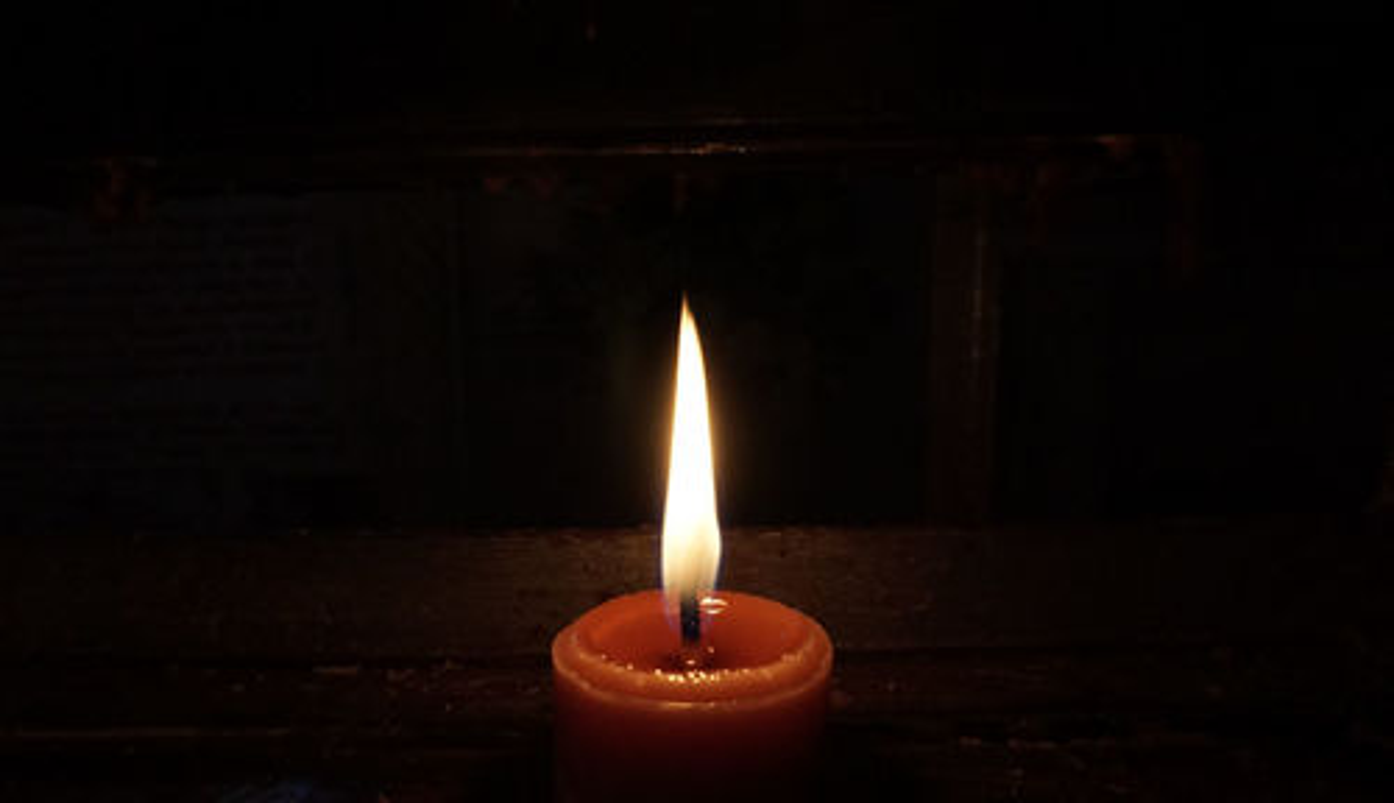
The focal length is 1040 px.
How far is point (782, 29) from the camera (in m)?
0.237
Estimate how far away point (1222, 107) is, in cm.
23.6
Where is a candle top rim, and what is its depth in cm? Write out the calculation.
Pixel: (648, 639)
Edges: (553, 651), (832, 653)
Span in the image = √((832 − 553)² + (653 − 651)²) = 279 px
Physical span ≈ 4.8 cm
Distance = focal length × physical span / span in the image = 1040 × 4.8 / 279 = 17.9 cm
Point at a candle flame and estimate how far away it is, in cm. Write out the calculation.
Pixel: (690, 483)
Edges: (676, 620), (687, 302)
Span in the image = √((687 − 676)² + (620 − 302)²) = 318 px
Physical span ≈ 5.8 cm
Distance = focal length × physical span / span in the image = 1040 × 5.8 / 318 = 19.0 cm
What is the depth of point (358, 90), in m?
0.239
